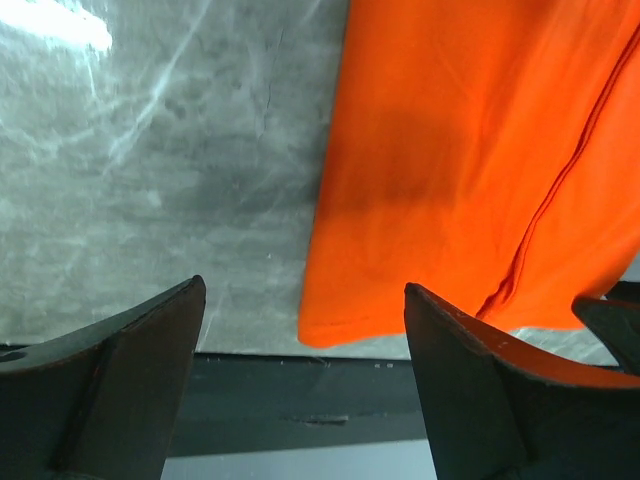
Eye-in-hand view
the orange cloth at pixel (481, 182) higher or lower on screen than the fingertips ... higher
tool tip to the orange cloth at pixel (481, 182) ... 11 centimetres
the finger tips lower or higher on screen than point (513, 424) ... higher
